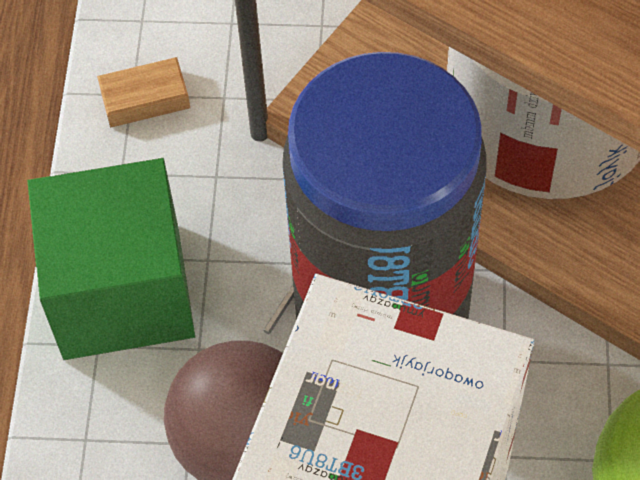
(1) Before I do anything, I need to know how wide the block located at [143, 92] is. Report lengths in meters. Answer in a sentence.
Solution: My estimate is 0.024 metres.
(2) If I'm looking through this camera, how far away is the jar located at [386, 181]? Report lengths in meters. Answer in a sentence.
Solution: The jar located at [386, 181] sits about 0.512 metres away.
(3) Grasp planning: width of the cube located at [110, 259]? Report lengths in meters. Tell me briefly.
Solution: About 0.055 metres, judging by the image.
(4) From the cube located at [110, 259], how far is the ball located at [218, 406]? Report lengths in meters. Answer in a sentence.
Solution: I get 0.075 metres.
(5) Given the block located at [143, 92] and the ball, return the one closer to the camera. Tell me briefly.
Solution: the ball
